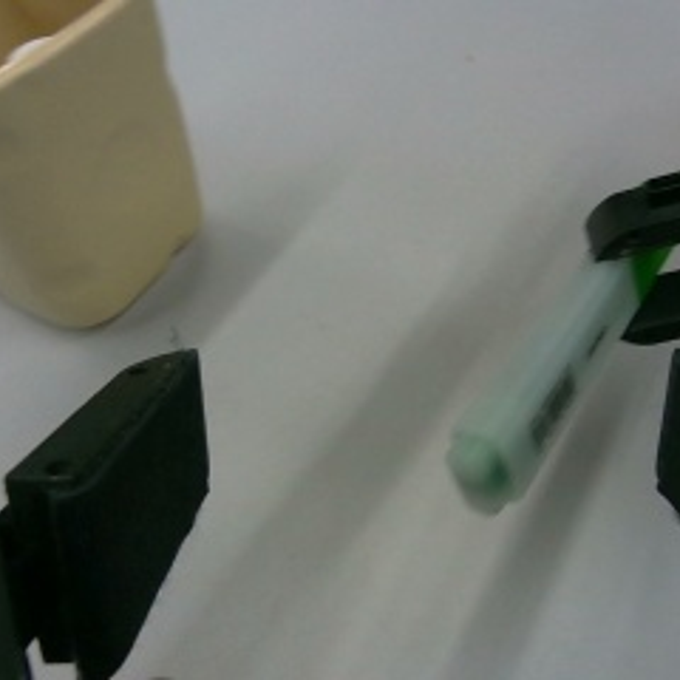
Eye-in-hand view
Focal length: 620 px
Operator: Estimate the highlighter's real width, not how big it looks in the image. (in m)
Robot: 0.021 metres
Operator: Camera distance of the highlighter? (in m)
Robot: 0.148 metres
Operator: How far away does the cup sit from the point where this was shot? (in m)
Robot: 0.169 metres
